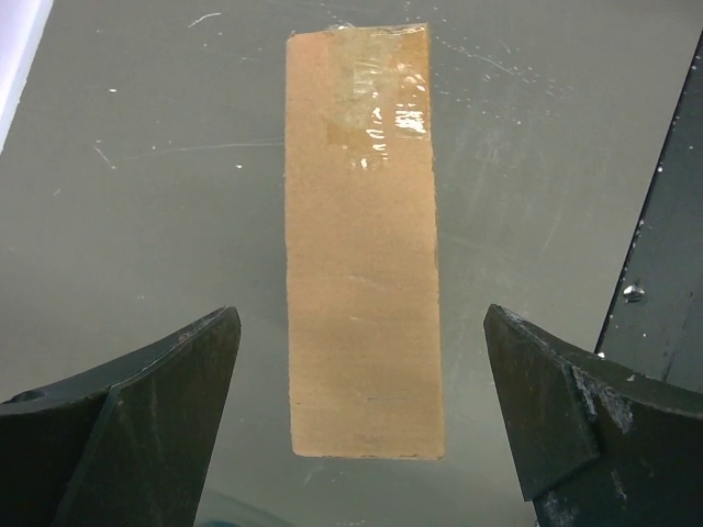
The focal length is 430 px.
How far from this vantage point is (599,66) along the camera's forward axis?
16.44 inches

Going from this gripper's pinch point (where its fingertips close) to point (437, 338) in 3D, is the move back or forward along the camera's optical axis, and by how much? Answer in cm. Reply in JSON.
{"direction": "forward", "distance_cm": 2.2}

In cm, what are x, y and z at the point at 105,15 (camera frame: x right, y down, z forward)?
(-30.2, -29.9, 51.0)

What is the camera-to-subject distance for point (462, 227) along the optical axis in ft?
1.408

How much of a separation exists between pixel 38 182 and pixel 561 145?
592 mm

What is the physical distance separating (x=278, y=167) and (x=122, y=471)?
0.412m

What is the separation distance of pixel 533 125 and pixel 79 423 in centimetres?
44.9

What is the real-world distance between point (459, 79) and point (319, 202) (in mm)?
330

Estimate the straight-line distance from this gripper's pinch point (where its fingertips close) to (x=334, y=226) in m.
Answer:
0.046

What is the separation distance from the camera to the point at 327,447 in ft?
0.571

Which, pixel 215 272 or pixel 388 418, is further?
pixel 215 272

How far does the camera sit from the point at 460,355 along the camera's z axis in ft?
1.385

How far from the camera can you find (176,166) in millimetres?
482

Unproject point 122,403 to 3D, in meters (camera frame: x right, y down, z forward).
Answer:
(-0.044, 0.026, 0.079)

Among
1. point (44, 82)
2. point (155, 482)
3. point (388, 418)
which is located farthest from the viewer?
point (44, 82)

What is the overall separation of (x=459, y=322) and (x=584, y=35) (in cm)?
31.1

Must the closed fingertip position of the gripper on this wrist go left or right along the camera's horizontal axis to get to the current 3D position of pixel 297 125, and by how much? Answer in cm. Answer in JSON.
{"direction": "left", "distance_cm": 2.6}

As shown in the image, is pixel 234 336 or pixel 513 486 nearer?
pixel 234 336

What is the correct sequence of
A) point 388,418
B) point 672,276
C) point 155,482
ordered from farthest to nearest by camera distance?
point 672,276 > point 388,418 > point 155,482

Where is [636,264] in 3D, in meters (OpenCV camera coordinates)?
(0.263, 0.000, 0.400)

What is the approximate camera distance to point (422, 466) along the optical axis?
42.2 centimetres

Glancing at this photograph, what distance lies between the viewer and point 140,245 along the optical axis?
0.483 metres

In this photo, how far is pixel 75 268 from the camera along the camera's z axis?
0.495 meters

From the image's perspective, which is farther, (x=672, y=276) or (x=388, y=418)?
(x=672, y=276)

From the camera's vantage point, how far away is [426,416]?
0.169m

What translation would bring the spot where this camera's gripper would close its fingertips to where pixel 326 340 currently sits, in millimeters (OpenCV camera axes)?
(-13, 12, 27)

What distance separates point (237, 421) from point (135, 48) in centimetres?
44.4
